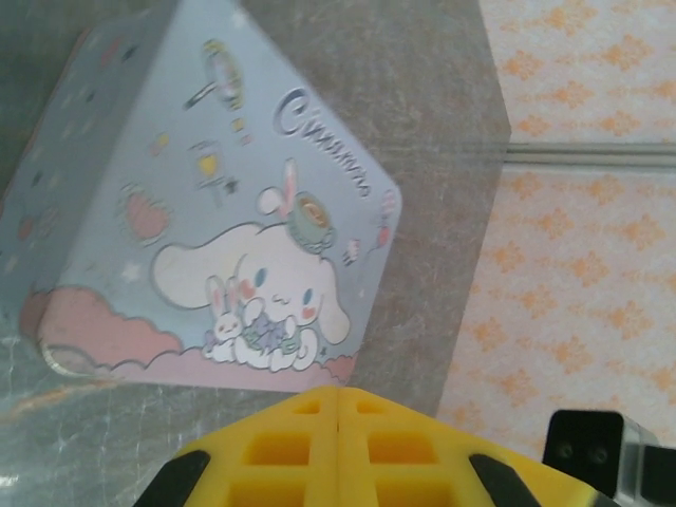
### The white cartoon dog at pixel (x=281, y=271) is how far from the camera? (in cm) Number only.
18.0

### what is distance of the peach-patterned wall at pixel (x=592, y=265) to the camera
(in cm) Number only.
65.4

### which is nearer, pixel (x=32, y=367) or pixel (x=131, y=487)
pixel (x=32, y=367)

